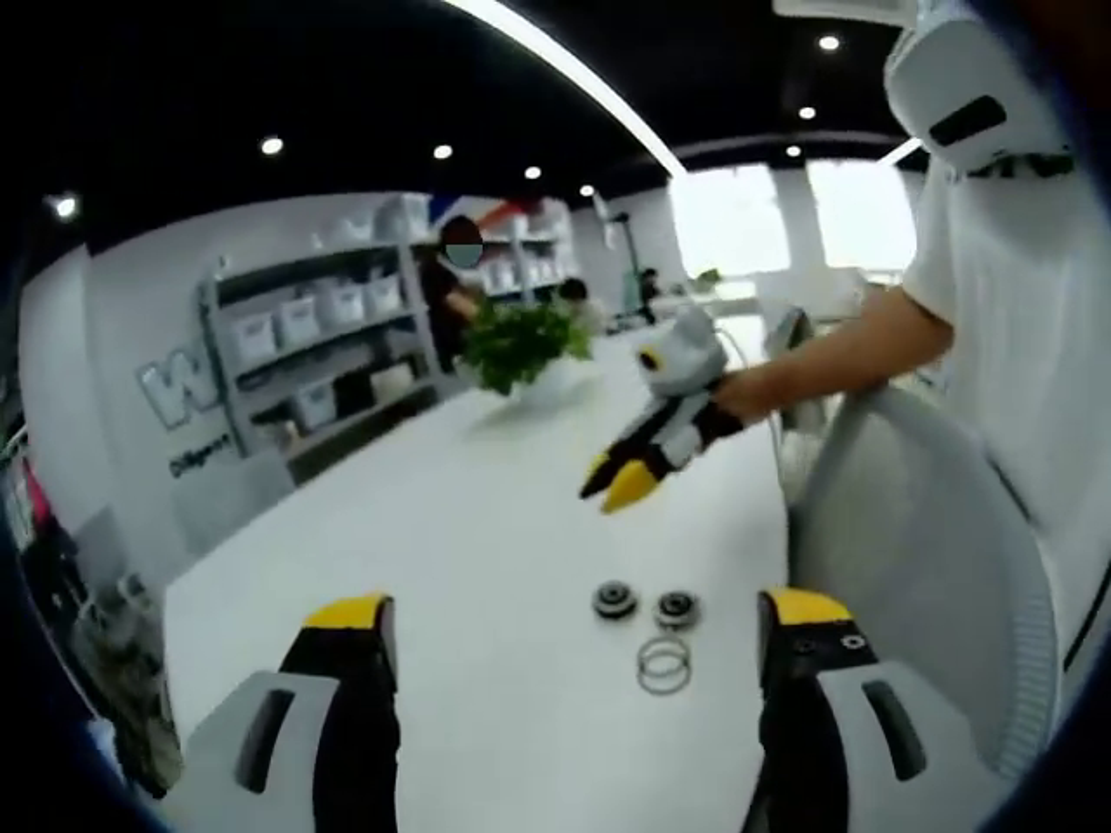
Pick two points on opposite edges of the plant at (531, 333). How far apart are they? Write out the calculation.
Real span ~ 29.3 cm
Opposite edges: (467, 362), (568, 317)
Span in the image = sqrt((568 - 467)**2 + (362 - 317)**2) = 111 px
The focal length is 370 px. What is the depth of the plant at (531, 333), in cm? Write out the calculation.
Distance = focal length * real span / span in the image = 370 * 29.3 / 111 = 97.7 cm
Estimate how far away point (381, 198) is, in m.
2.551
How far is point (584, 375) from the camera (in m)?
1.255
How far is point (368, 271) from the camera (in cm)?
241.7
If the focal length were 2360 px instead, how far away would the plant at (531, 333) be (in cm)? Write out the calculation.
Distance = focal length * real span / span in the image = 2360 * 29.3 / 111 = 623.0 cm
